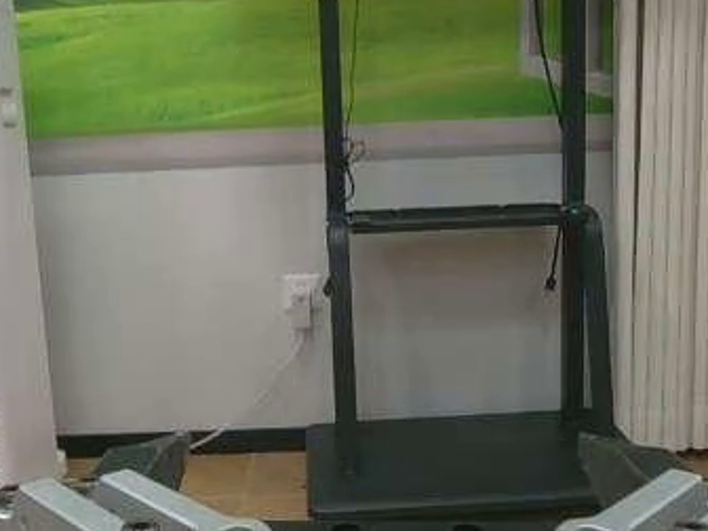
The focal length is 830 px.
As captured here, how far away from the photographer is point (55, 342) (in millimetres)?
1966

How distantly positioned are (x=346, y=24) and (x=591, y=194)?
2.245ft

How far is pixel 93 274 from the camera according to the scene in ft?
6.374

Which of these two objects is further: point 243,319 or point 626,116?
point 243,319

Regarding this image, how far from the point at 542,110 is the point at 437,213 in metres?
0.356

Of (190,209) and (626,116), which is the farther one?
(190,209)

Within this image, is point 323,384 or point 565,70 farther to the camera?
point 323,384

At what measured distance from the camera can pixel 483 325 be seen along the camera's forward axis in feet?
6.504

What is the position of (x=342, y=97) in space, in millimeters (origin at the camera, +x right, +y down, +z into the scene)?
(-27, -381, 1879)

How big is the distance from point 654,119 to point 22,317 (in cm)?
135.0

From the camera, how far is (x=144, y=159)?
1.894 metres

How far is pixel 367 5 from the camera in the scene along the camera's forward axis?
6.036 ft

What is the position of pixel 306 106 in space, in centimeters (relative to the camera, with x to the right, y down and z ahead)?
(-10.8, -36.2, 187.9)

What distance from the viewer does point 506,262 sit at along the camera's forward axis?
6.413 ft

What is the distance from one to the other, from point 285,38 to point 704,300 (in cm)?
109.8

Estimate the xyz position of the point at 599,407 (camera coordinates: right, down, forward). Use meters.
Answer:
(0.505, 0.293, 1.704)

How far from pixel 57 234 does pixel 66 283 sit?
117 millimetres

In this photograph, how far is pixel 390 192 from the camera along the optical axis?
6.305 ft

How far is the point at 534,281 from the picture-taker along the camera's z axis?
1.965 meters

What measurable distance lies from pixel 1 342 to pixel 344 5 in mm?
1013

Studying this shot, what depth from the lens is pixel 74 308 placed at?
6.423 ft
